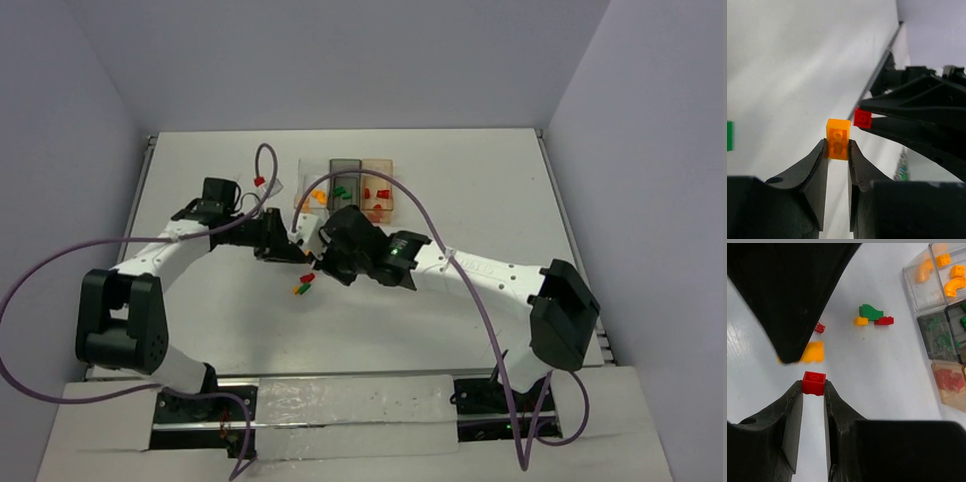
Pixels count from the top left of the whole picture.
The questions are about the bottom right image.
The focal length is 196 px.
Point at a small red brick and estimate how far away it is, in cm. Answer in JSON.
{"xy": [813, 383], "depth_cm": 13.5}
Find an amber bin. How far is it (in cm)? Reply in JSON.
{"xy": [955, 382], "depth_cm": 27.5}
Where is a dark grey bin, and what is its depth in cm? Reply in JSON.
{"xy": [950, 327], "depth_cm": 24.8}
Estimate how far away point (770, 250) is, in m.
0.093
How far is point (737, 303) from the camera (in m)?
0.269
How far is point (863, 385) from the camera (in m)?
0.304
